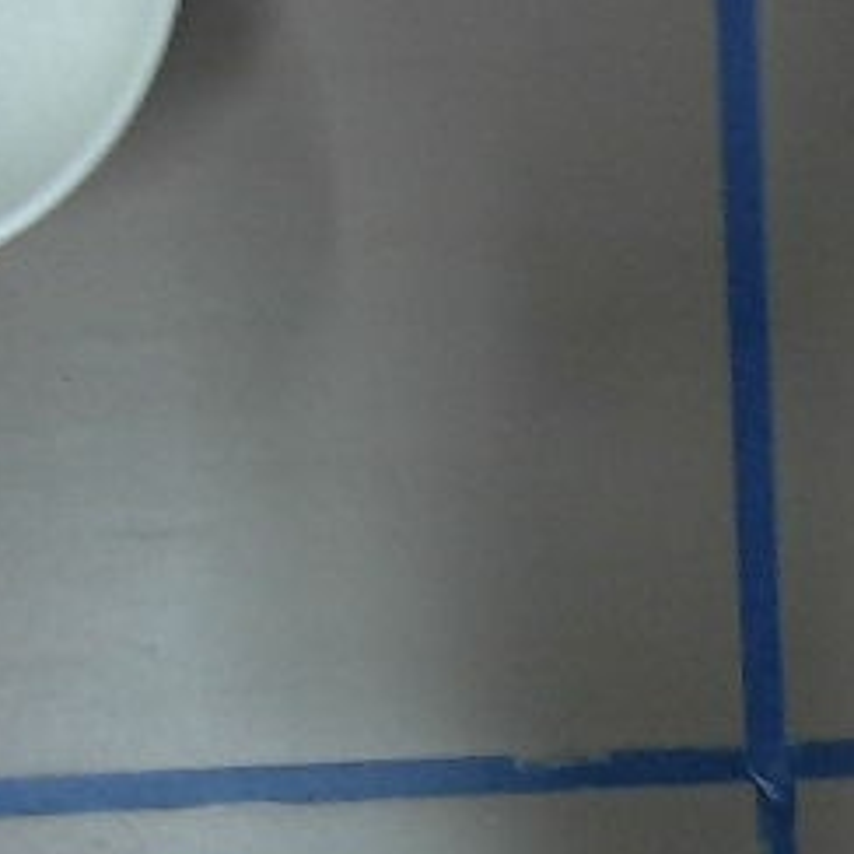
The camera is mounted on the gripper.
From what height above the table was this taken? approx. 39.2 centimetres
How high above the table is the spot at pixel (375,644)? approx. 0.0 centimetres
